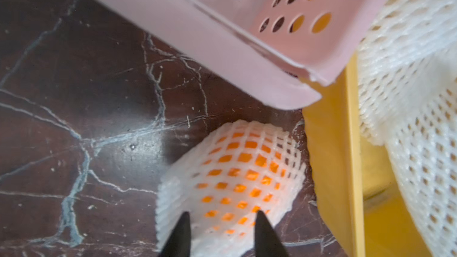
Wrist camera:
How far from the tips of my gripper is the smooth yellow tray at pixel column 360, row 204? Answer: The fingertips are 3.3 inches from the smooth yellow tray at pixel column 360, row 204.
